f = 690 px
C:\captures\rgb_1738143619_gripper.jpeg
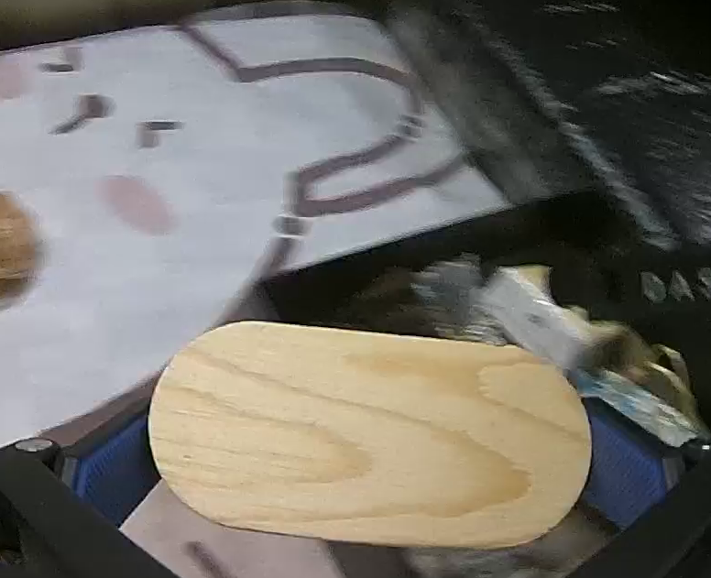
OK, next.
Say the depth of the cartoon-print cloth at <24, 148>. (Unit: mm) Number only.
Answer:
347
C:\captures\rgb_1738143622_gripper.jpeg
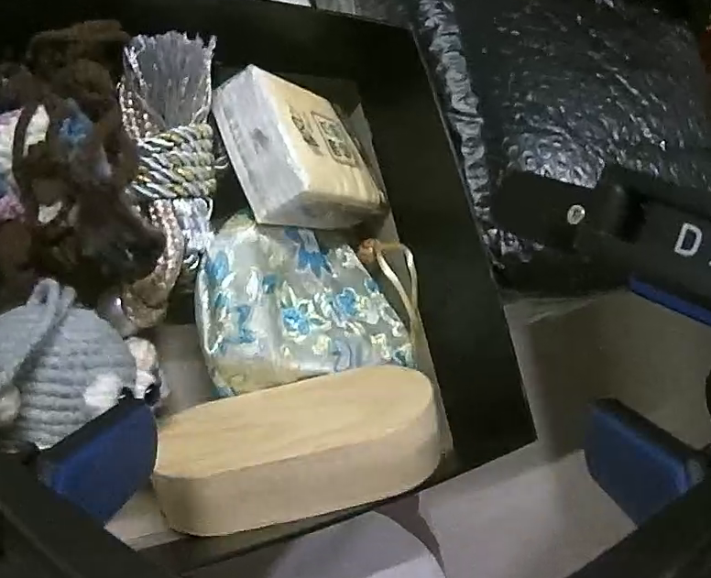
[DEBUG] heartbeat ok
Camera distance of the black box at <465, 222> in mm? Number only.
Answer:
259
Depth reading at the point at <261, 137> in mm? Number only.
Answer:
229
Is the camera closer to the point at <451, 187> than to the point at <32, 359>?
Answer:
no
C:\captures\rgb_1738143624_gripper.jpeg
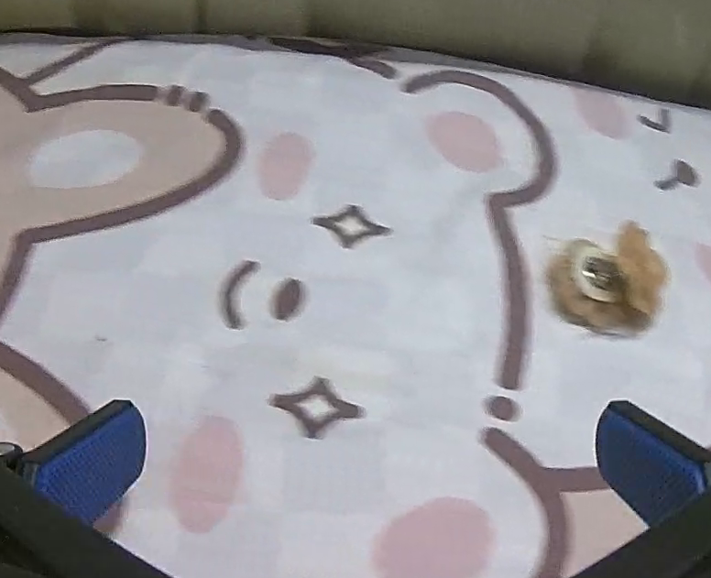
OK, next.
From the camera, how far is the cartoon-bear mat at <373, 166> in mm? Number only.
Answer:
367
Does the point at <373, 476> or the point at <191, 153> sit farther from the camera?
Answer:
point at <191, 153>
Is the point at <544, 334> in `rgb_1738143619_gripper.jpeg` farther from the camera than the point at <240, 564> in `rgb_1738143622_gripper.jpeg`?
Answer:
yes
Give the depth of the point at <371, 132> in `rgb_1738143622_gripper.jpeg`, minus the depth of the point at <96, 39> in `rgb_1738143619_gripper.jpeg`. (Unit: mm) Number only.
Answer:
-104
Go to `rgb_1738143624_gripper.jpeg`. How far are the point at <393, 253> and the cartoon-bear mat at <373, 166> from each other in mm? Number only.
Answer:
58
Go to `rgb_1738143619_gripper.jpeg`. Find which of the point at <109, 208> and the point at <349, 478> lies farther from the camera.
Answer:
point at <109, 208>
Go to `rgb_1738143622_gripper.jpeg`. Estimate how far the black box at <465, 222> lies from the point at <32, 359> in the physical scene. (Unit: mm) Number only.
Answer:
164
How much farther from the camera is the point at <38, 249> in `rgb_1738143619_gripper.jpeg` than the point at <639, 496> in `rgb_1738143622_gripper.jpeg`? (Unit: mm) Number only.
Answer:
198
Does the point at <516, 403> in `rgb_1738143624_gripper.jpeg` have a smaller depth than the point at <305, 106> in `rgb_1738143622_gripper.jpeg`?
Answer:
no
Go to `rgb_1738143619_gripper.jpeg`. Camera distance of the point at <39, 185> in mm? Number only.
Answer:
336
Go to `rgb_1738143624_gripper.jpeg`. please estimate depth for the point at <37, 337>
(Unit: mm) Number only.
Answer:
292
